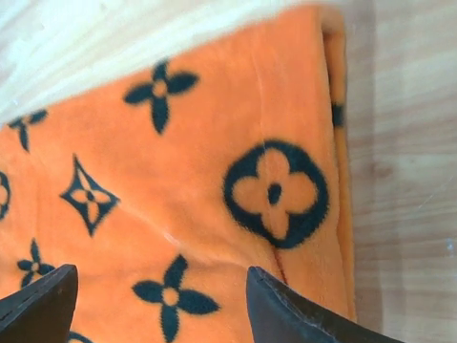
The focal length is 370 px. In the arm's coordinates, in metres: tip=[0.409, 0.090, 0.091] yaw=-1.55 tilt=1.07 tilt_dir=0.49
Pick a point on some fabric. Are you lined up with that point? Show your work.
Fabric: at (195, 171)
Where the gripper would land if lowered vertically: (227, 268)
Error right in the image ≈ -0.023 m
Error up in the image ≈ 0.052 m
Image right, in the arm's axes = (cos(yaw), sin(yaw)) = (cos(-1.55), sin(-1.55)) = (0.021, -1.000)
Image up, in the arm's axes = (-sin(yaw), cos(yaw)) = (1.000, 0.021)
Move = error right × image right + error up × image up = -0.023 × (0.021, -1.000) + 0.052 × (1.000, 0.021) = (0.052, 0.024) m
Goal = tip + move = (0.409, 0.090) + (0.052, 0.024) = (0.461, 0.114) m
Length of the move = √(0.052² + 0.024²) = 0.057 m
Lined up (within 0.02 m)? 0.057 ≥ 0.02, so no
